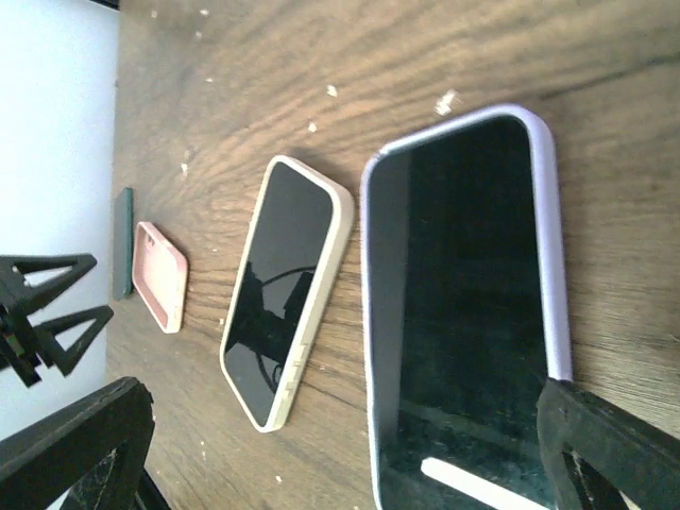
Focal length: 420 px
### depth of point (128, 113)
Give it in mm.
592 millimetres

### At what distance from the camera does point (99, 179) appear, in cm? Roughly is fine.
70 centimetres

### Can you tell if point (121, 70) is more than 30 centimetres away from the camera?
Yep

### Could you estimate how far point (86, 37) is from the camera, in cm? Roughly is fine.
69 centimetres

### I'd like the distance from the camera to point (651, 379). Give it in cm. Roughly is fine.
11 centimetres

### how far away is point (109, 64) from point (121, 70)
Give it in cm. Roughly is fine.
10 centimetres

